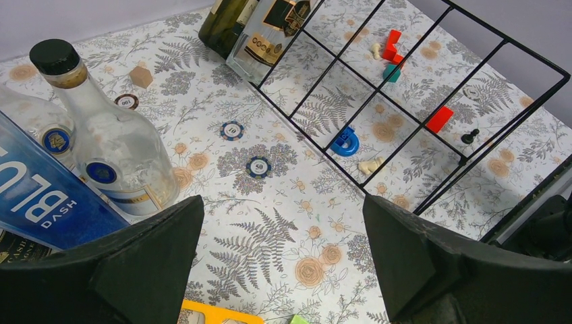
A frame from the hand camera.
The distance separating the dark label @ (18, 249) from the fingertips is 32.2 centimetres.
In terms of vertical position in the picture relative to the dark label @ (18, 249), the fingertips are further up.
